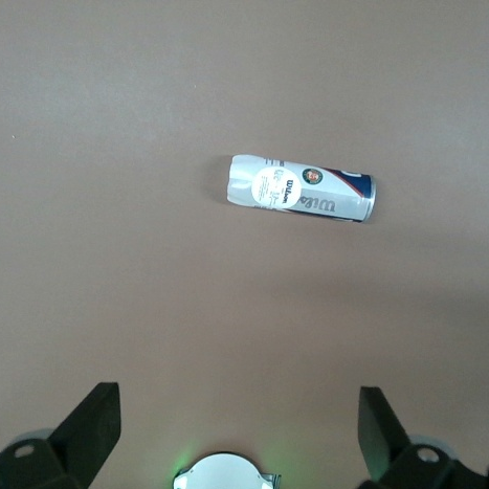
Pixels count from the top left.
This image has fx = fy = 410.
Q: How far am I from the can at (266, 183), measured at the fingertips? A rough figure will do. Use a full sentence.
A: The gap from the gripper tips to the can at (266, 183) is around 17 in.
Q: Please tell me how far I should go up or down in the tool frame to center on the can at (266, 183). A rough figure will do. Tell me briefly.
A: It's 5 in up in the gripper's frame.
